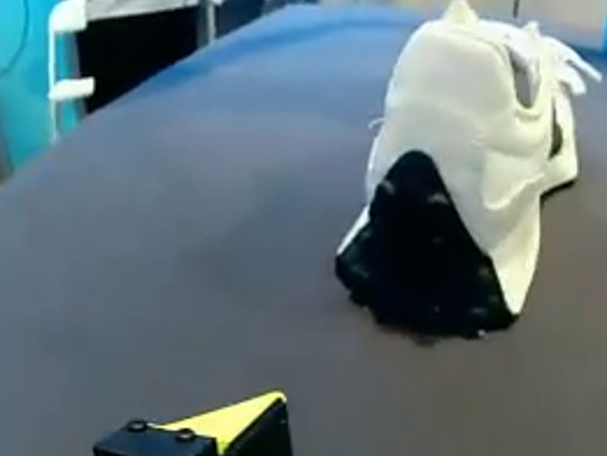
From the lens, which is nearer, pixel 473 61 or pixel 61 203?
pixel 473 61

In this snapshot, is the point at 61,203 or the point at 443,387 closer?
the point at 443,387

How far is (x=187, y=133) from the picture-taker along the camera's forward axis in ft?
1.376

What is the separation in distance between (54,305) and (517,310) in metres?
0.237

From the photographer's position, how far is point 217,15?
6.690 feet

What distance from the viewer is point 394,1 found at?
1.985 metres

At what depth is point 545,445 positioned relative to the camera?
0.147 m

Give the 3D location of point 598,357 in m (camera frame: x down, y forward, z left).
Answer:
(0.057, 0.175, -0.122)

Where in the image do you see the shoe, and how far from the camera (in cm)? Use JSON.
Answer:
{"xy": [470, 152], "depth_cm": 16.4}

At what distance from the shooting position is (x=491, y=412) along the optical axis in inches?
6.46

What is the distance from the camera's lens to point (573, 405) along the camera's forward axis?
0.159 meters

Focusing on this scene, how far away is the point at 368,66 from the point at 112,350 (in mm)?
460

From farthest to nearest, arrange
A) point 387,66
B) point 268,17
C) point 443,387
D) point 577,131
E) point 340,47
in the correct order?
1. point 268,17
2. point 340,47
3. point 387,66
4. point 577,131
5. point 443,387

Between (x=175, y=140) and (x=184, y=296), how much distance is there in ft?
0.676

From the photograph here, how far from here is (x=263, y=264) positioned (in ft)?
0.843

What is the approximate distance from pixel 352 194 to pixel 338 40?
1.512 feet

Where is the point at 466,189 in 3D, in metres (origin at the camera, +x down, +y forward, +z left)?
(-0.014, 0.170, -0.058)

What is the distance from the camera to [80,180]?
36.4 centimetres
